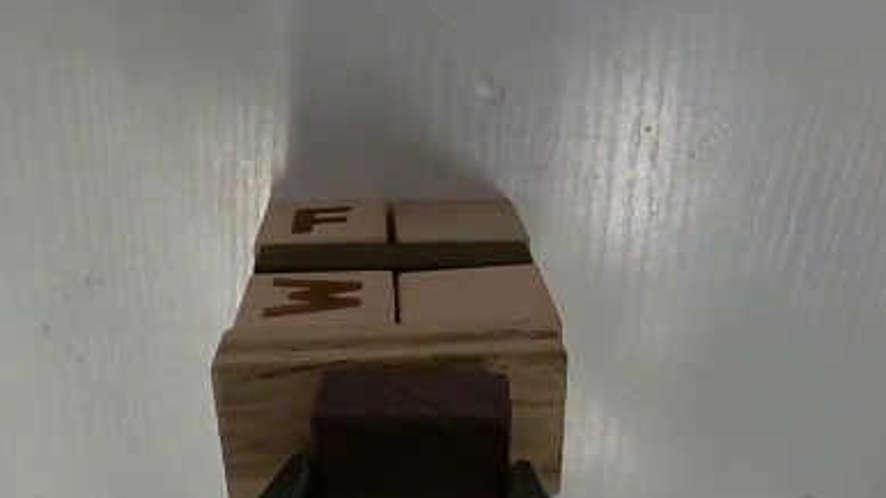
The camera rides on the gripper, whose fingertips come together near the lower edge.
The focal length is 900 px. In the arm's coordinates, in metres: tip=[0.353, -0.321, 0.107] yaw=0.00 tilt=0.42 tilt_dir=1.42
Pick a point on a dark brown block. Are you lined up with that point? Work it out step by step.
Dark brown block: at (407, 441)
Going straight down, the gripper lands at: (417, 475)
Gap right in the image ≈ -0.002 m
Gap up in the image ≈ 0.014 m
Image right, in the arm's axes = (cos(yaw), sin(yaw)) = (cos(0.00), sin(0.00)) = (1.000, 0.000)
Image up, in the arm's axes = (-sin(yaw), cos(yaw)) = (0.000, 1.000)
Move = gap right · image right + gap up · image up = -0.002 · (1.000, 0.000) + 0.014 · (0.000, 1.000) = (-0.002, 0.014) m
Target = tip + move = (0.353, -0.321) + (-0.002, 0.014) = (0.351, -0.307) m
Length of the move = √((-0.002)² + 0.014²) = 0.014 m
Lined up (within 0.02 m)? 0.014 < 0.02, so yes
